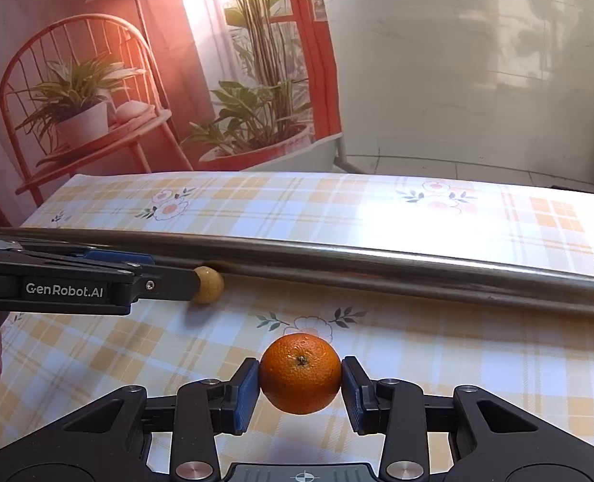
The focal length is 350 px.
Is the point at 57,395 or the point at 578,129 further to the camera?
the point at 578,129

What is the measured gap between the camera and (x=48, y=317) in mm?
271

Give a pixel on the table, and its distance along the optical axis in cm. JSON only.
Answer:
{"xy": [533, 378], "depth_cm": 15.8}

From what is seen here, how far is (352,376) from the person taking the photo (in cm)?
11.4

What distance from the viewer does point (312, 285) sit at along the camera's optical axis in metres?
0.245

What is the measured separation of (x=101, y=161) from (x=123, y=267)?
800 mm

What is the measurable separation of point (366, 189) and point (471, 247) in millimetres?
119

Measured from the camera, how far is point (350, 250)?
0.224m

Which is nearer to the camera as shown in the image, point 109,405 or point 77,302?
point 109,405

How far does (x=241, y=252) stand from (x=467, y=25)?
1130mm

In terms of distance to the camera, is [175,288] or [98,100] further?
[98,100]

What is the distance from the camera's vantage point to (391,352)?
194mm

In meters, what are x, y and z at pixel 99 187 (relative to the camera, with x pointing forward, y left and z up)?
(0.467, 0.290, 0.085)

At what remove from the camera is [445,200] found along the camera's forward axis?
29.9 cm

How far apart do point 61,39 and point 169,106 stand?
0.351m

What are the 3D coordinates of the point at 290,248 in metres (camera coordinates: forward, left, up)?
(0.237, 0.004, -0.005)

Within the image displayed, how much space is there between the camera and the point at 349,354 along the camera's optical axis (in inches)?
7.83

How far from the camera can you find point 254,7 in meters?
0.783
